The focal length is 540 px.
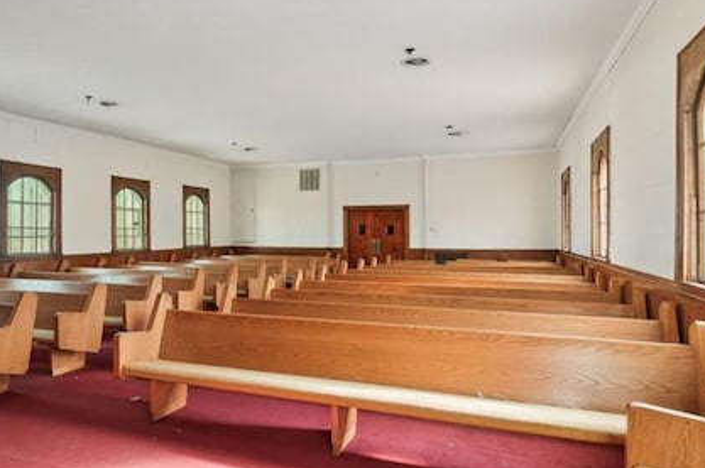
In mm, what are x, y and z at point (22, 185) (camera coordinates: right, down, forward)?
(-4022, -599, 6142)

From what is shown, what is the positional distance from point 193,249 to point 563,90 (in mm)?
6600

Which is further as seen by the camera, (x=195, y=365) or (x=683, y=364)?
(x=195, y=365)

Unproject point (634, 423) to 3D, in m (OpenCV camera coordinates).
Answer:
(0.83, 0.56, 1.68)

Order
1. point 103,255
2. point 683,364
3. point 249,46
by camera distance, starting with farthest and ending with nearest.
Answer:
1. point 103,255
2. point 249,46
3. point 683,364

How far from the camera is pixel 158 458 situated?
7.85ft

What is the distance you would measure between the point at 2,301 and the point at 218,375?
228 cm

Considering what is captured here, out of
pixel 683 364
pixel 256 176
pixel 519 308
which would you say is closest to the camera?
pixel 683 364

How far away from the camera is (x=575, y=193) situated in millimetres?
6938

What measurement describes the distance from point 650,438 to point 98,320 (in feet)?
11.7

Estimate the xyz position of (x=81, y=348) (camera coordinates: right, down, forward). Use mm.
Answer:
(-2001, 850, 3753)

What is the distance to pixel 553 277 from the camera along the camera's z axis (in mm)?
5131

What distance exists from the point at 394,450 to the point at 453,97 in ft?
13.5

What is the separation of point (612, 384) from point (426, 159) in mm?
8280

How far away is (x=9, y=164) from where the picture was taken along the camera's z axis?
589 centimetres

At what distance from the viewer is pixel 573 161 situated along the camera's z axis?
709 centimetres

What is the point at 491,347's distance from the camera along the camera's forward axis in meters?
2.35

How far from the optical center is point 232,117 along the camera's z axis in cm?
649

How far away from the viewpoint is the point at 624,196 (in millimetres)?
4001

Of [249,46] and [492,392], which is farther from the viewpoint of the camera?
[249,46]

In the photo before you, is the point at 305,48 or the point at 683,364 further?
the point at 305,48

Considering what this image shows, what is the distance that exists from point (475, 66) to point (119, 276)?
3.86 metres

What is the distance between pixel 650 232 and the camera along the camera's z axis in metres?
3.35
